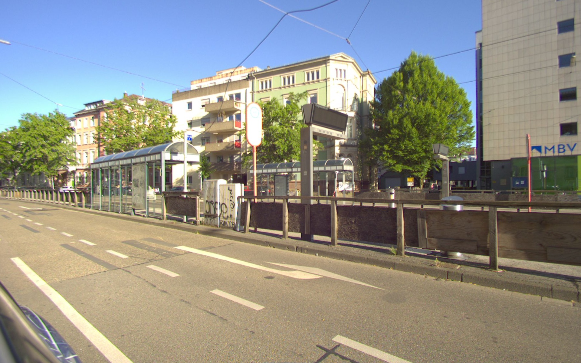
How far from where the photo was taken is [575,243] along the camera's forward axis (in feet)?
13.2

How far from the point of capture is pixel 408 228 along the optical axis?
5.46 meters

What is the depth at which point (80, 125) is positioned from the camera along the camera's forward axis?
2396 inches

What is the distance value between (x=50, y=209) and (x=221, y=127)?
2457 cm

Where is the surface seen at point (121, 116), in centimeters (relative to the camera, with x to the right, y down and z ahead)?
(-2357, -901, 4329)

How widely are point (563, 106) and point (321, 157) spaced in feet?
79.3

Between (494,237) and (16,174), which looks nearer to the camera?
(494,237)

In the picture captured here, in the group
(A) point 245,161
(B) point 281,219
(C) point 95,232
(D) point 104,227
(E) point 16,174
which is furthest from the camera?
(E) point 16,174

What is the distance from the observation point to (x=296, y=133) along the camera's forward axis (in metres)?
30.6

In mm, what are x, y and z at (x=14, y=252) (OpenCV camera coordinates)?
(-6099, 1567, 6794)

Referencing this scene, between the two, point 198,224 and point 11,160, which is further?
point 11,160

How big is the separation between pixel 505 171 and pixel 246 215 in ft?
115

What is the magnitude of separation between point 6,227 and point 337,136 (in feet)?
41.6

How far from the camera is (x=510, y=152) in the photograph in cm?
3214

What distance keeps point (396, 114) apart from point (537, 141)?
14.7m

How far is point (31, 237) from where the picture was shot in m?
8.79

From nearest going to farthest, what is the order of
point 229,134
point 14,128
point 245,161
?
point 245,161
point 229,134
point 14,128

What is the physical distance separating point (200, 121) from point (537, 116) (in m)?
41.0

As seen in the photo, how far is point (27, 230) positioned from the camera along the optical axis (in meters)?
10.4

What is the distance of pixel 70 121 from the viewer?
70194 millimetres

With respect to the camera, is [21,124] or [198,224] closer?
[198,224]

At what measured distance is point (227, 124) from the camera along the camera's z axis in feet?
134

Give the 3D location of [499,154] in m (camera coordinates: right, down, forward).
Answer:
(23.18, -2.73, 32.78)
